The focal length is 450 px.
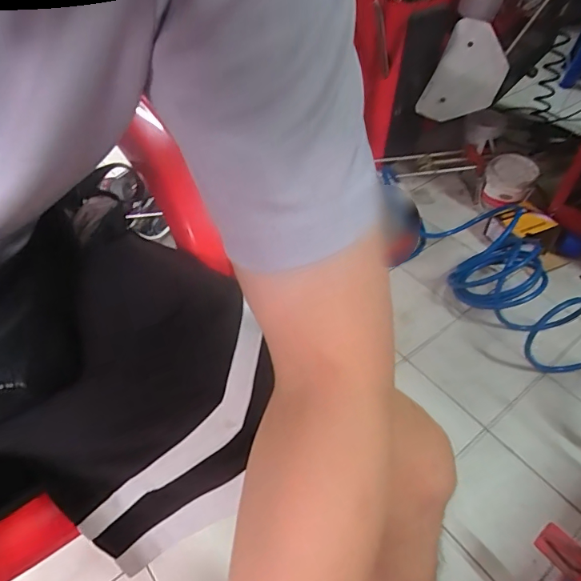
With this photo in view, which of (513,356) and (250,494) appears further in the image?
(513,356)

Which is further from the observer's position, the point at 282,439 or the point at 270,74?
the point at 282,439

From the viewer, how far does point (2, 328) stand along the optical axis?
11.23 inches

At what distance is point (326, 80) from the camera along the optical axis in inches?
7.05

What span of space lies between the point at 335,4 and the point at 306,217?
0.267ft

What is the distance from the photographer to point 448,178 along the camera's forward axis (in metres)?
1.30

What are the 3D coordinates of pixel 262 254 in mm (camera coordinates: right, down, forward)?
(-13, -16, 203)

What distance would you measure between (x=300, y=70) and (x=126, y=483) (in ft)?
1.10

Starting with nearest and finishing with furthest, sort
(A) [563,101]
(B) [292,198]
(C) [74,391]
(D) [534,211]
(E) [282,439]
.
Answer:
1. (B) [292,198]
2. (E) [282,439]
3. (C) [74,391]
4. (D) [534,211]
5. (A) [563,101]

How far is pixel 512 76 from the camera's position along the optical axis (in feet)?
3.49

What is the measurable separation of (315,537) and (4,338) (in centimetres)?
22.6

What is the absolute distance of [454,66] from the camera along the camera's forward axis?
1.04 meters

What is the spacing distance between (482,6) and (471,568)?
1177 millimetres

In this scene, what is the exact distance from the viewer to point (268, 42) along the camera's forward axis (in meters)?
0.16

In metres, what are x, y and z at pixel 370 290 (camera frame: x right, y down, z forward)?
(0.040, 0.000, 0.225)

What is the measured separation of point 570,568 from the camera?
58.2 cm

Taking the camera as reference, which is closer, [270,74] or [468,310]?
[270,74]

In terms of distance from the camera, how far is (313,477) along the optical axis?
0.21 metres

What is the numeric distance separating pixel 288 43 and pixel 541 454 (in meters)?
0.85

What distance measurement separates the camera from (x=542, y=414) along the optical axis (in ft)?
2.73

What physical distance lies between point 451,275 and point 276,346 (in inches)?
35.80

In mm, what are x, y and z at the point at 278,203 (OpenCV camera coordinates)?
(-5, -36, 187)

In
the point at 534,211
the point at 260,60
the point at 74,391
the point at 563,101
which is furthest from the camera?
the point at 563,101
